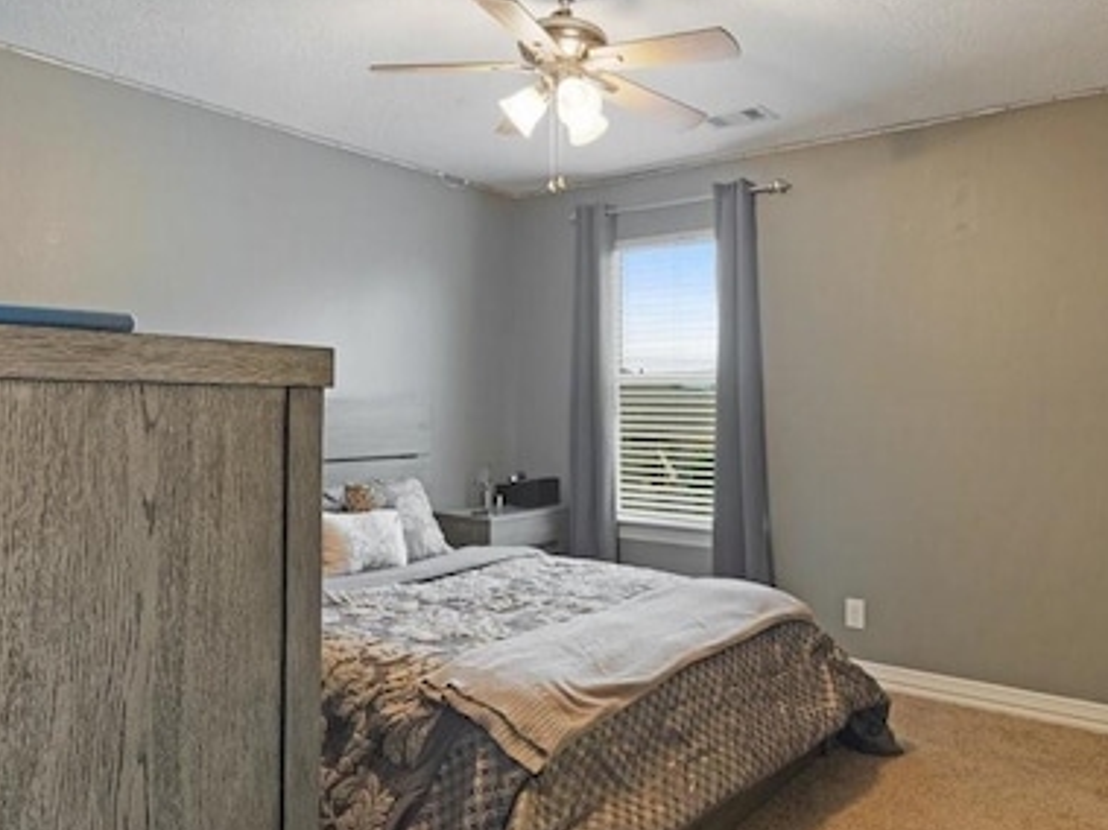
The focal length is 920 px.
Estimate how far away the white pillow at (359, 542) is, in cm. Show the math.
Opposite edges: (321, 542), (406, 542)
True size: about 33.9 cm
Apparent size = 406 - 321 = 85 px
Distance = focal length * true size / apparent size = 920 * 33.9 / 85 = 366.9 cm
